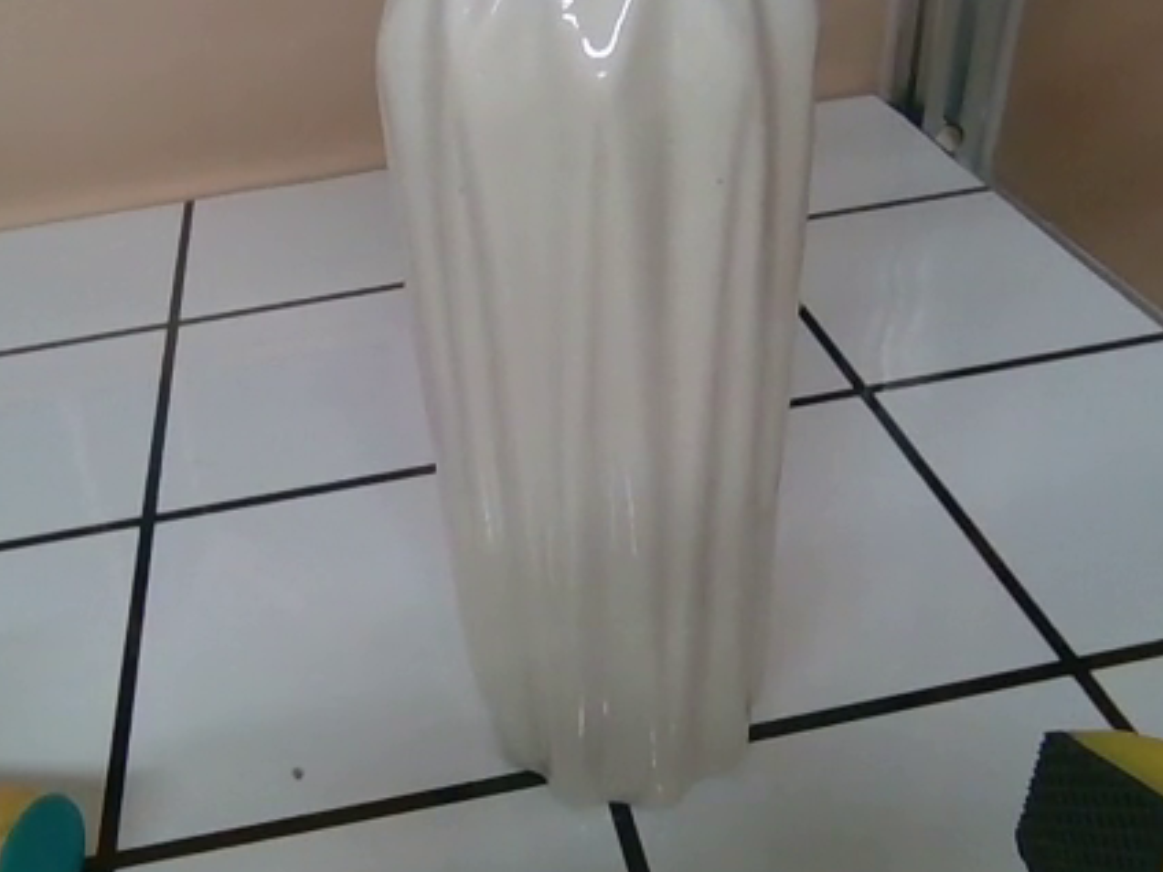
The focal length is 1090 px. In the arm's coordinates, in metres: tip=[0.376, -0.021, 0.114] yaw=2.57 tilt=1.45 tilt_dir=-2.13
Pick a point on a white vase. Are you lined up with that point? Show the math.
White vase: pixel (593, 278)
Going straight down, the gripper lands: below the image
Error right in the image ≈ 0.014 m
Error up in the image ≈ 0.065 m
Image right, in the arm's axes = (cos(yaw), sin(yaw)) = (cos(2.57), sin(2.57)) = (-0.841, 0.541)
Image up, in the arm's axes = (-sin(yaw), cos(yaw)) = (-0.541, -0.841)
Move = error right * image right + error up * image up = 0.014 * (-0.841, 0.541) + 0.065 * (-0.541, -0.841) = (-0.047, -0.047) m
Target = tip + move = (0.376, -0.021) + (-0.047, -0.047) = (0.329, -0.068) m
Length of the move = sqrt((-0.047)^2 + (-0.047)^2) = 0.066 m
Lined up (within 0.02 m)? 0.066 >= 0.02, so no
